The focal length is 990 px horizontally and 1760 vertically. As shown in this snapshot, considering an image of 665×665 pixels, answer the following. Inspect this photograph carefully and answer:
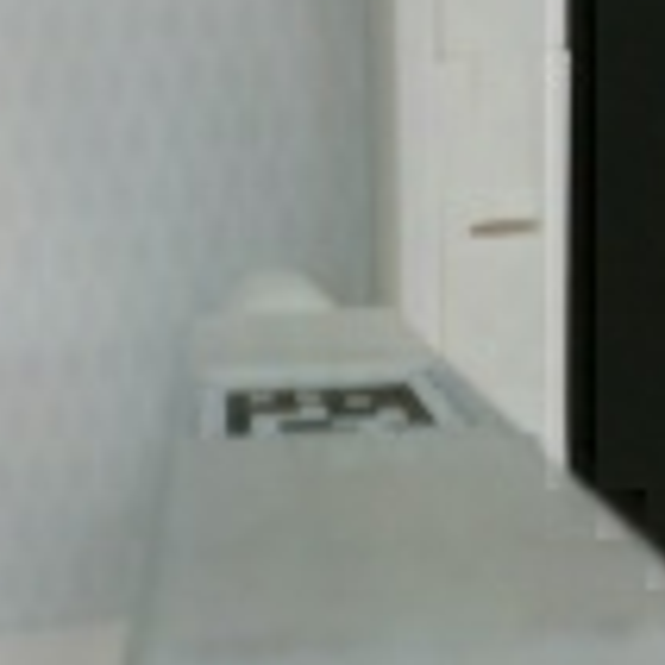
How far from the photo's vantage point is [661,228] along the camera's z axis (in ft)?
0.646

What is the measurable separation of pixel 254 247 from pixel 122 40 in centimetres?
3.2

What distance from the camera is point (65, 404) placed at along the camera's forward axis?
0.182m

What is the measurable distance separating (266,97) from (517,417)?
0.057 meters

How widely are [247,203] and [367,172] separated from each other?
0.023 meters

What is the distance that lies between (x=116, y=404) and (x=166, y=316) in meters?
0.013

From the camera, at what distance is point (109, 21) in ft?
0.586

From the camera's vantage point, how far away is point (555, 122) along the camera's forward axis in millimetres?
164

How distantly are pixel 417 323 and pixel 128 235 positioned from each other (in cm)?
5.5

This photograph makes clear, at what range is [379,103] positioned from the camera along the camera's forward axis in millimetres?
177

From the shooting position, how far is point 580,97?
193 millimetres

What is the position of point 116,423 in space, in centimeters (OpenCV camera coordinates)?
(-4.0, 1.0, 18.4)

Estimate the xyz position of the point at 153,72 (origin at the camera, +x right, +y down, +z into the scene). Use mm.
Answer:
(-32, -27, 180)

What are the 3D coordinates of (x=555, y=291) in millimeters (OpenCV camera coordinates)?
(37, -4, 166)

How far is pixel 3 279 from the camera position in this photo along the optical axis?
179 millimetres

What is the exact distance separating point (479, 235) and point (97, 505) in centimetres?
7.6

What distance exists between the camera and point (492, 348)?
166mm

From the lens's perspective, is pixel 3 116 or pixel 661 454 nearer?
pixel 3 116

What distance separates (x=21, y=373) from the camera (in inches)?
7.10
